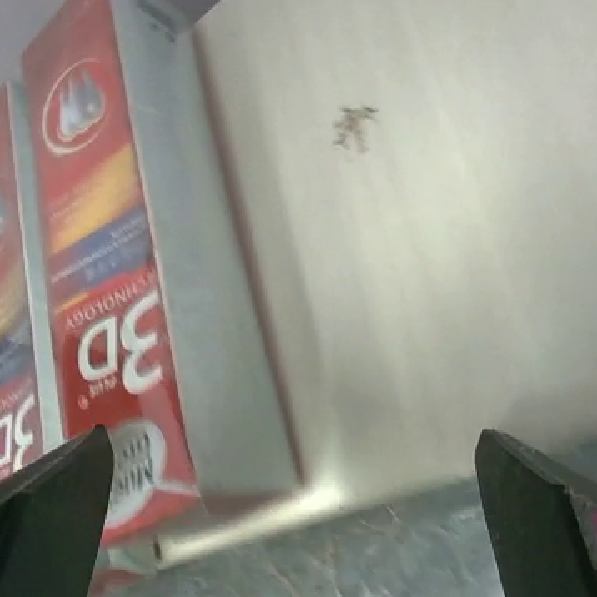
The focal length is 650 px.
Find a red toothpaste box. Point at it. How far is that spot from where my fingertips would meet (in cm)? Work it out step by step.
Where the fingertips would meet: at (293, 449), depth ≈ 14.9 cm
Red toothpaste box: at (135, 274), depth ≈ 19.0 cm
Ahead = object depth - fingertip depth = 19.0 - 14.9 = 4.1 cm
Right of the fingertips ≈ -4.6 cm
Down from the fingertips ≈ -4.5 cm
Straight-line distance = √(ahead² + right² + down²) = √(4.1² + (-4.6)² + (-4.5)²) = 7.6 cm
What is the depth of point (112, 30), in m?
0.22
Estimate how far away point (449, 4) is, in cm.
18.5
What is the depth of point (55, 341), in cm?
20.8
